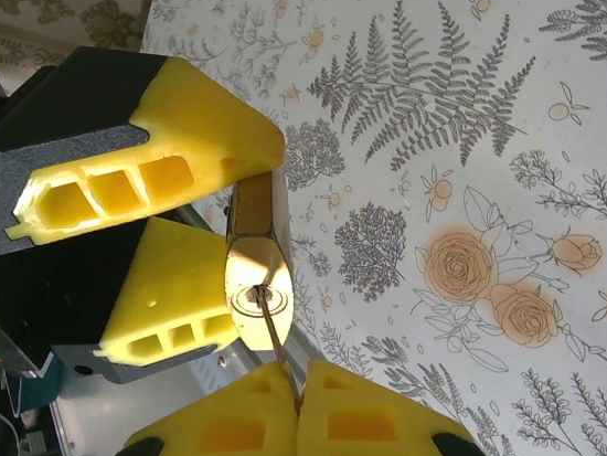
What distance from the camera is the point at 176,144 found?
96mm

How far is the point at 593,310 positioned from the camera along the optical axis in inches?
7.58

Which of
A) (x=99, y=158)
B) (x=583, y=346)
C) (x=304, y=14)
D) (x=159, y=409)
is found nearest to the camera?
(x=99, y=158)

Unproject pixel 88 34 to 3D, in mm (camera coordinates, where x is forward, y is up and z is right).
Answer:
(580, 268, -298)

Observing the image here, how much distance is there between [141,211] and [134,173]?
0.40 inches

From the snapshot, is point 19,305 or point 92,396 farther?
point 92,396

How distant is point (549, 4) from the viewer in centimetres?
20.6

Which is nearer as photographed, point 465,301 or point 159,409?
point 465,301

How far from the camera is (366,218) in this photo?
0.283 meters

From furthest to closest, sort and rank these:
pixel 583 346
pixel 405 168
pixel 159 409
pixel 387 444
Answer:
pixel 159 409
pixel 405 168
pixel 583 346
pixel 387 444

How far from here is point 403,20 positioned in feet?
0.868

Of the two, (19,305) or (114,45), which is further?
(114,45)

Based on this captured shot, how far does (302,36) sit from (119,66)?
0.815ft

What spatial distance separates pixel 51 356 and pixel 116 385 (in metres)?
0.507

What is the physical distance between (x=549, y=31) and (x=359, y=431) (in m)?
0.214

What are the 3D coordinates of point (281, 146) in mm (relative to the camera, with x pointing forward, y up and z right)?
(113, 21, -6)

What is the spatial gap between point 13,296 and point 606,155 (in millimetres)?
232

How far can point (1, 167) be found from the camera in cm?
8.6

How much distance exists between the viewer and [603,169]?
190 millimetres

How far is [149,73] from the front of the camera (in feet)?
0.347

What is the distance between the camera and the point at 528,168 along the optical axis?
8.36 inches

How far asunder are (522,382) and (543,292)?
4.6cm

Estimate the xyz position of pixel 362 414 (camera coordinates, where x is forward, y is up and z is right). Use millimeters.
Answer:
(72, -31, 10)
